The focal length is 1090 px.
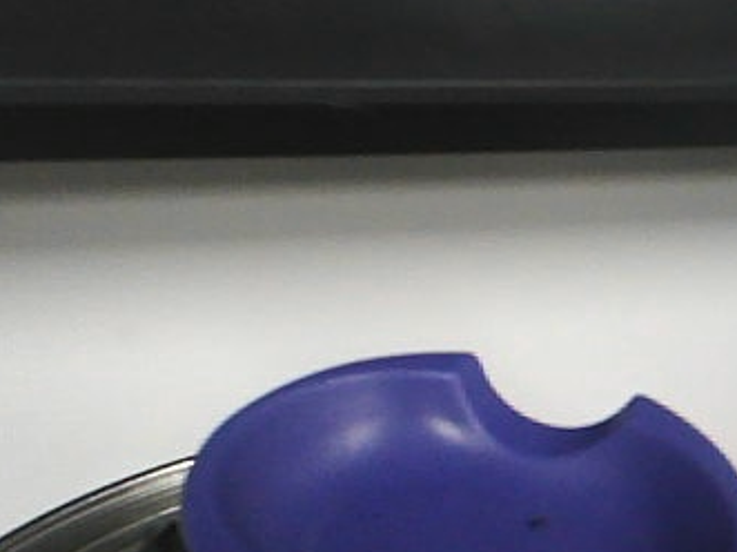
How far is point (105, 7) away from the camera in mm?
308

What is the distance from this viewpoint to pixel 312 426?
0.126 metres

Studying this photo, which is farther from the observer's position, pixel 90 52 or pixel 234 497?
pixel 90 52

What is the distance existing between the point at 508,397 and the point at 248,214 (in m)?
0.130

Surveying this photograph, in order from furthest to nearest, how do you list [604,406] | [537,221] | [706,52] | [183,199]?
[604,406] → [537,221] → [183,199] → [706,52]

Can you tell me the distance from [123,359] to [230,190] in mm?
70

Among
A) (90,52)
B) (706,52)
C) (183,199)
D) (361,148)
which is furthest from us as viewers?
(183,199)

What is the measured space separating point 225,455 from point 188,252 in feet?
0.909

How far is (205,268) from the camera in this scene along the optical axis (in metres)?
0.393

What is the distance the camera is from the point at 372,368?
131mm

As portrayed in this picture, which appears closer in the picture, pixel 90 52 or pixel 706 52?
pixel 90 52

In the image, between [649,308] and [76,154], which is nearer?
[76,154]

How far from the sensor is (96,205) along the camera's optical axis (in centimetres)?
37.7

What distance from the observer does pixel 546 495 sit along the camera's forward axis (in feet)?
0.397

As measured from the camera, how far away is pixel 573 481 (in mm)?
122

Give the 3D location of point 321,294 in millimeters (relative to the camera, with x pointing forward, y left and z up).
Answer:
(407, 17, -7)

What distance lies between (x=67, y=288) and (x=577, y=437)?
11.18 inches

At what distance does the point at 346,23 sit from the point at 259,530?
0.235 meters

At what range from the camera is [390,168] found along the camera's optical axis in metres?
0.401

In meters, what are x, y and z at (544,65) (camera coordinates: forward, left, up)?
(0.340, -0.055, 0.066)

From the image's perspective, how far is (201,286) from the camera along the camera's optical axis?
394 millimetres

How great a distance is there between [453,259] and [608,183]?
2.73 inches

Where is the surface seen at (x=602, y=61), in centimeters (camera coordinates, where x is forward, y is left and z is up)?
(34.6, -7.5, 6.9)
